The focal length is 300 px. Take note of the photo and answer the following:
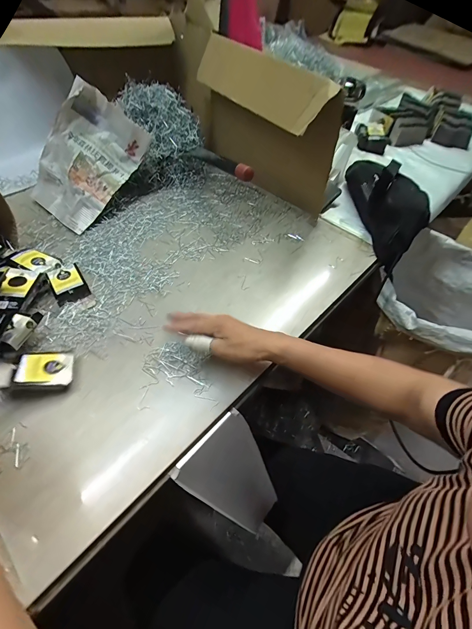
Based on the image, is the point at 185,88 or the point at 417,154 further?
the point at 417,154

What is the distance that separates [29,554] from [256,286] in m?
0.463

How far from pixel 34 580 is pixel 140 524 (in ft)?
0.714

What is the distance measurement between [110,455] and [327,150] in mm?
609

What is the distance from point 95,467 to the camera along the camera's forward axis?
0.369m

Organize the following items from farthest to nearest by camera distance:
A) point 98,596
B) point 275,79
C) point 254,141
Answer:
point 254,141, point 275,79, point 98,596

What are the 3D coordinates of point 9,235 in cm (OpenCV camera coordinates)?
(-43.2, -15.1, 57.4)

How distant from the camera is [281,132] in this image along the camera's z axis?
0.584m

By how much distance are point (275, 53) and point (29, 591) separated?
1.456 meters

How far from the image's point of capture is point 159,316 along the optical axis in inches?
19.80

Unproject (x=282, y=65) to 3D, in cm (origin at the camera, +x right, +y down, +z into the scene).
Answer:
(8.2, -43.3, 52.3)

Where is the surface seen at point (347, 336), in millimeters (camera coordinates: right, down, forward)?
(296, 58, 801)

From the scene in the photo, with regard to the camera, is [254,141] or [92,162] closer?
[92,162]

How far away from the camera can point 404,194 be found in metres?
0.625

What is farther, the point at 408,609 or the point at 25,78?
the point at 25,78

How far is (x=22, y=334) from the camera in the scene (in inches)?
16.85

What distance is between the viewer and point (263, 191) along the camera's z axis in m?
0.739

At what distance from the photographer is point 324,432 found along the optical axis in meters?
1.138

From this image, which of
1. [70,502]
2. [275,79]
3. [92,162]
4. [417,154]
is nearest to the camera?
[70,502]

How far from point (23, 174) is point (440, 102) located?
1569mm

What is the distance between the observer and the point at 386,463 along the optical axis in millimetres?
1102

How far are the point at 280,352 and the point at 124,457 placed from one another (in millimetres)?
237

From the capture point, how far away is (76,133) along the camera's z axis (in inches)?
25.28
